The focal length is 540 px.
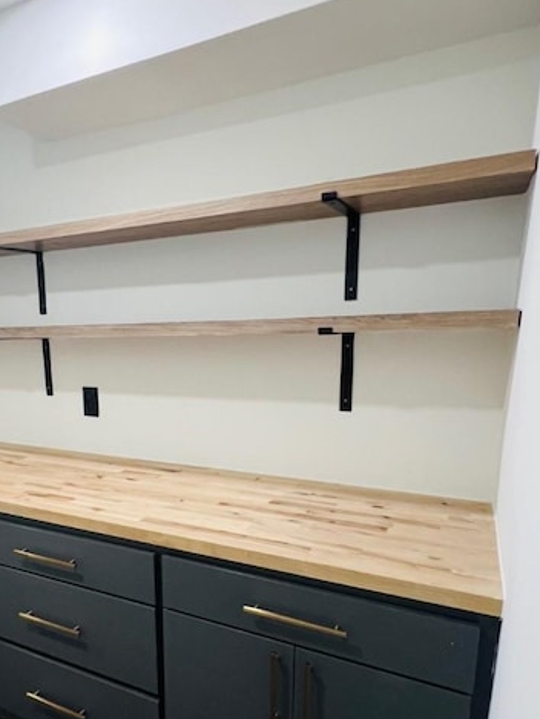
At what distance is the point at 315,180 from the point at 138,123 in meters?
0.70

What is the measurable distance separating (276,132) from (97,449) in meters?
1.33

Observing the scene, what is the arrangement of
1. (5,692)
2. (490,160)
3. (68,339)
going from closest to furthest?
(490,160) → (5,692) → (68,339)

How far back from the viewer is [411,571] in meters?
1.20

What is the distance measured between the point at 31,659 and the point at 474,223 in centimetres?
189

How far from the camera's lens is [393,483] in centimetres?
175

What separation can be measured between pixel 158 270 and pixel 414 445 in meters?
1.08

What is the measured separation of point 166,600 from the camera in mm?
1370

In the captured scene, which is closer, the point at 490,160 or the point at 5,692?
the point at 490,160

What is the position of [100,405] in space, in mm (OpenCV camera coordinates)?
(-694, 191, 2131)

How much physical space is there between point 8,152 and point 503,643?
239 centimetres

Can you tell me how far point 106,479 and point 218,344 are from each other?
62 centimetres

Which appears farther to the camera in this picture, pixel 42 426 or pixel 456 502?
pixel 42 426

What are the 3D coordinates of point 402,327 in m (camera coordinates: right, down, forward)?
(0.33, -0.07, 1.50)

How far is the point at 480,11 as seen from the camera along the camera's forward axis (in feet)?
5.06

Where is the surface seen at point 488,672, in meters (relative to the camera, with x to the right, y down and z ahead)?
(0.44, 0.64, 1.11)

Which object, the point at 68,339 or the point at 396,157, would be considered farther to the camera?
the point at 68,339

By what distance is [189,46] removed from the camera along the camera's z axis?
157 centimetres

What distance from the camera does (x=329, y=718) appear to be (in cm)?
122

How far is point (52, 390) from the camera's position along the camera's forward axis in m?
2.22

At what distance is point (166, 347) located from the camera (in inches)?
79.2

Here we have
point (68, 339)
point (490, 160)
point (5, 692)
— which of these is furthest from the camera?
point (68, 339)

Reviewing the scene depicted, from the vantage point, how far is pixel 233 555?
50.9 inches
